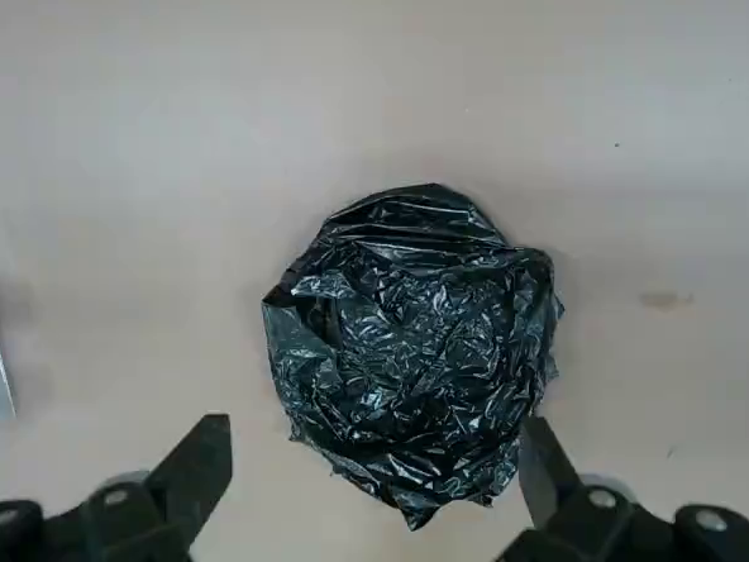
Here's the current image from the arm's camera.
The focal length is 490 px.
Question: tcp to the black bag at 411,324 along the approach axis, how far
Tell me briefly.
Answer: About 0.409 metres, forward only.

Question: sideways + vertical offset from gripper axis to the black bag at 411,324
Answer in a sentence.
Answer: The gripper should go 0.010 metres to the right and 0.070 metres down.

